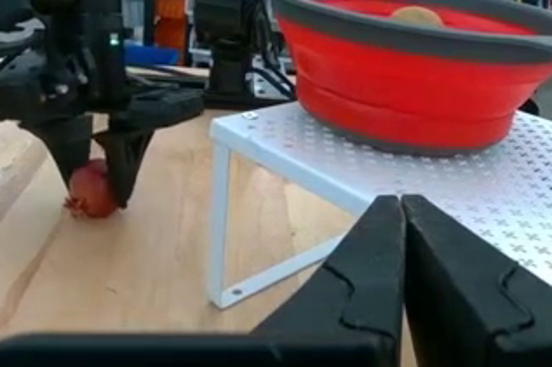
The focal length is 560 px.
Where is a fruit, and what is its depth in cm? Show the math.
Pixel: (89, 202)
Edge pixels: (81, 168), (94, 218)
Size in pixels = √((94 − 81)² + (218 − 168)²) = 52 px
True size ≈ 4.3 cm
Distance from the camera = focal length × true size ÷ size in pixels = 560 × 4.3 ÷ 52 = 46.3 cm
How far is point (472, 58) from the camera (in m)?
0.272
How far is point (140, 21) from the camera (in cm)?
266.1
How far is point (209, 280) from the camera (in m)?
0.384
